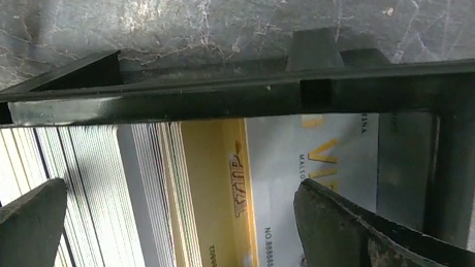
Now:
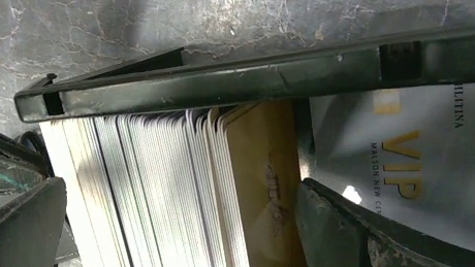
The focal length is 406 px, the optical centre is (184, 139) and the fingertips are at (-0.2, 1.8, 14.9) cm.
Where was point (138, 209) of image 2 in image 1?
[81, 214]
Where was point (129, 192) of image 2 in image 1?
[72, 199]
